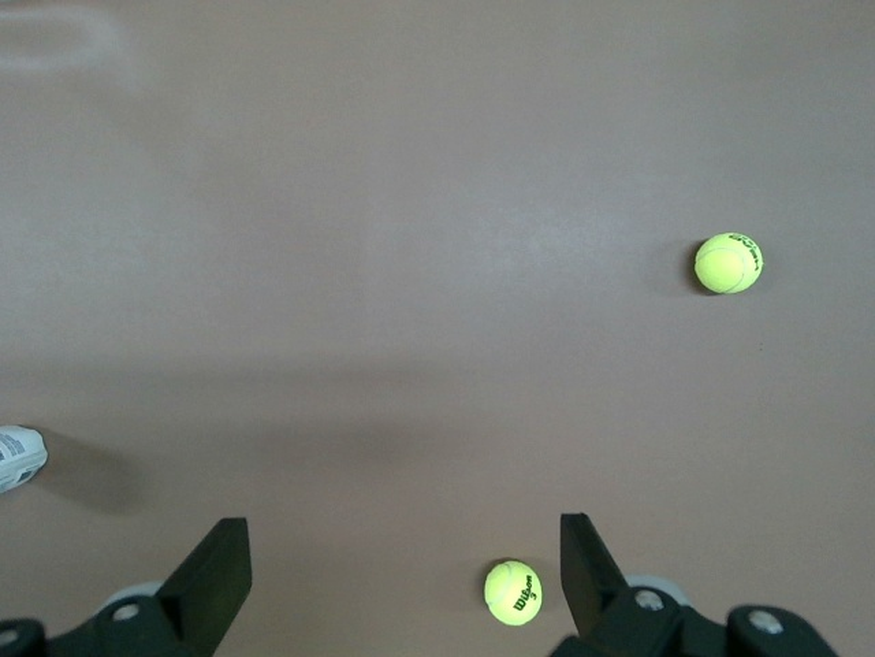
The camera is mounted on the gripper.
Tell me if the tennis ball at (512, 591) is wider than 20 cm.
No
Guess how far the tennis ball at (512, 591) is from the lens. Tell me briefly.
It's 60.3 cm away.
